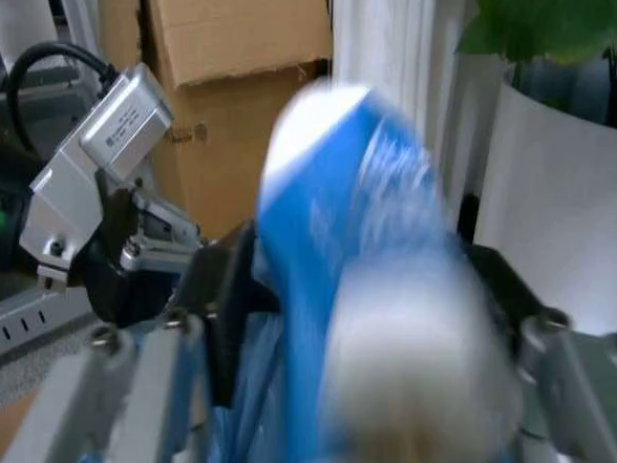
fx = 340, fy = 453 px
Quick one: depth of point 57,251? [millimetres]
155 millimetres

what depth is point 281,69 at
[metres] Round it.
0.71 metres

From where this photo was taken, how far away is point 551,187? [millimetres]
390 millimetres

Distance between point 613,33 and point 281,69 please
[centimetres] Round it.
60 centimetres

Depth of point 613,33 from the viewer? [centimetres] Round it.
17 centimetres

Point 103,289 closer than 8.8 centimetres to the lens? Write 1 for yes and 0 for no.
0

